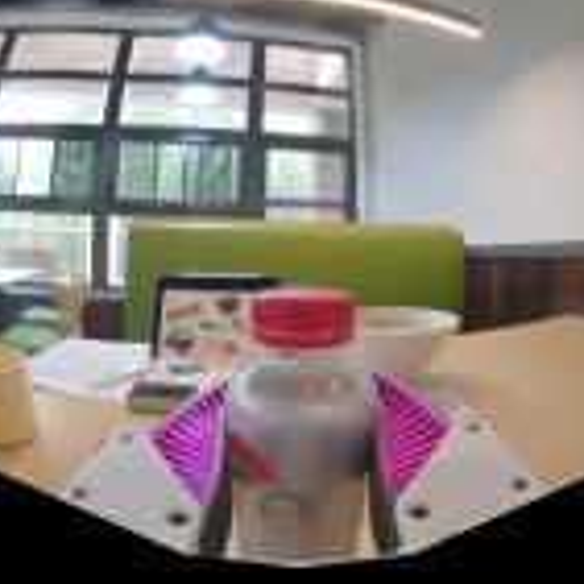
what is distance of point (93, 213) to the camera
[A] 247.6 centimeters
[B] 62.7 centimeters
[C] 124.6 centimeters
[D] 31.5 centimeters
A
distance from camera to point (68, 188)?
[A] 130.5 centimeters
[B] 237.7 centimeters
B
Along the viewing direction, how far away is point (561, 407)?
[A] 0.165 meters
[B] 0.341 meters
B
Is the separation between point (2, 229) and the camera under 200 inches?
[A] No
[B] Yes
B
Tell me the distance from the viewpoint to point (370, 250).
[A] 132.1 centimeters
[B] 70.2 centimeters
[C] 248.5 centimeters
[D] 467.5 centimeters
A
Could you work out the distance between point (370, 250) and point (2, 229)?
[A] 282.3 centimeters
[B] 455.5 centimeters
A
